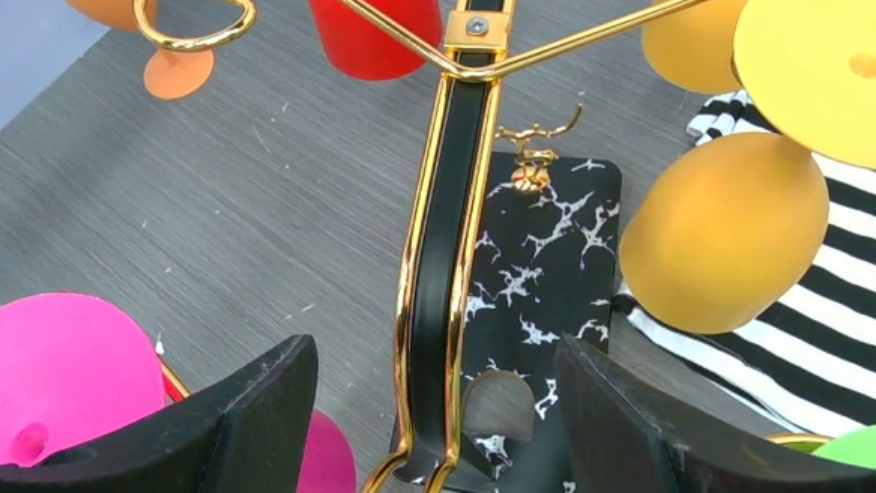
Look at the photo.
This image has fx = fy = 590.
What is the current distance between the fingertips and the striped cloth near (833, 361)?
roughly 36.5 cm
